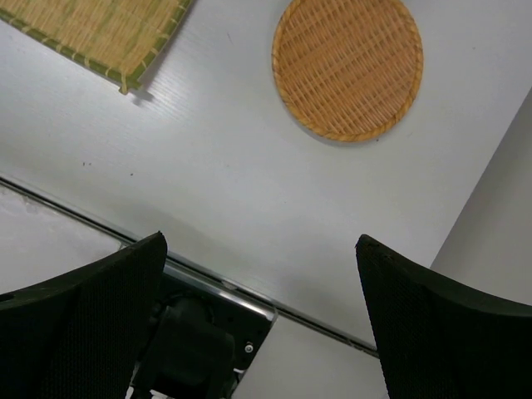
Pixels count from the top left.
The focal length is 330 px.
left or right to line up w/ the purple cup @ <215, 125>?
Not in frame
